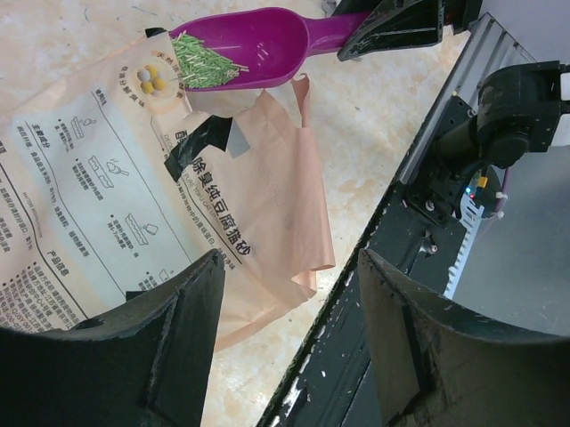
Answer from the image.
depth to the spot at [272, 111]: 11.4 inches
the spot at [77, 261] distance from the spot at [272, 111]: 7.2 inches
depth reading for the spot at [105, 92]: 9.7 inches
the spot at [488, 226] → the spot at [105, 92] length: 18.4 inches
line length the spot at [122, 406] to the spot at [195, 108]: 12.9 inches
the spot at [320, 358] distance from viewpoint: 13.4 inches
